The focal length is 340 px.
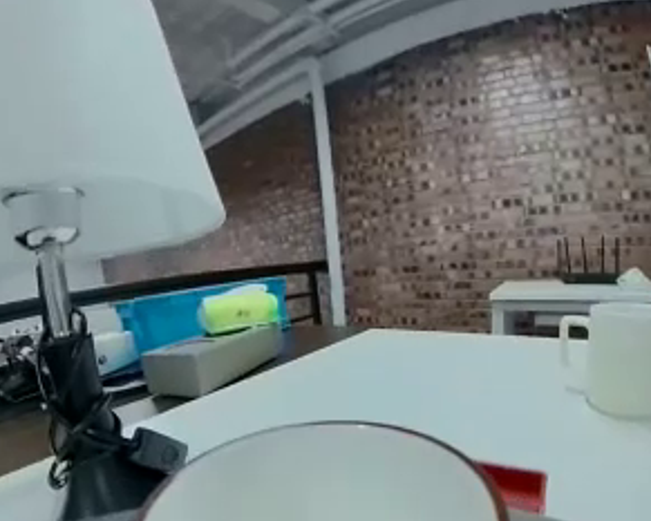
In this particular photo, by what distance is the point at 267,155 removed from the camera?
3329 millimetres

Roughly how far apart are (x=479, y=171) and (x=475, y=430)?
222.3cm

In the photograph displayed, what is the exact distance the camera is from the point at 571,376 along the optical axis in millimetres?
348

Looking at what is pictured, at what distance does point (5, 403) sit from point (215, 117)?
3.67 metres

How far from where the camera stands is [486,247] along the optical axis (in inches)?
84.50

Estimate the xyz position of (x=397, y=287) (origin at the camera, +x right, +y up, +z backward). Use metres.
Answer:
(0.542, -0.193, -2.535)

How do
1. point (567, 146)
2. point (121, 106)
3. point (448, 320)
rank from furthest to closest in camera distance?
point (448, 320) > point (567, 146) > point (121, 106)

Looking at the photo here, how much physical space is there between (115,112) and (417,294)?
2.44 metres

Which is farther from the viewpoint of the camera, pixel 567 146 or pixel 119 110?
pixel 567 146

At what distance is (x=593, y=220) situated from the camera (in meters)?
1.75

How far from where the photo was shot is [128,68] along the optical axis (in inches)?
6.54

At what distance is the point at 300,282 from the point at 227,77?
2208mm

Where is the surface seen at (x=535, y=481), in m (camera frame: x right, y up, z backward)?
(0.133, -0.129, -0.158)

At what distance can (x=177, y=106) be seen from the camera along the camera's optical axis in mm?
195

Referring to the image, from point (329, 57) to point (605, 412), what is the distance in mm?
3189

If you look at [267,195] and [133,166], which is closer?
[133,166]

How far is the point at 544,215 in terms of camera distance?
1.93 meters

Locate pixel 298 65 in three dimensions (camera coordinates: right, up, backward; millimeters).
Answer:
(-220, 1698, -2864)

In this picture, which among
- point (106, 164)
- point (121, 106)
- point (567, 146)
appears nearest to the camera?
point (106, 164)

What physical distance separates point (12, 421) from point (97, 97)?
1.796 ft

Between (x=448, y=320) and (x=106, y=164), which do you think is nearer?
(x=106, y=164)

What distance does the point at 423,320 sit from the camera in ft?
7.89

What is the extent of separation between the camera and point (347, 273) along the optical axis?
2.79 m
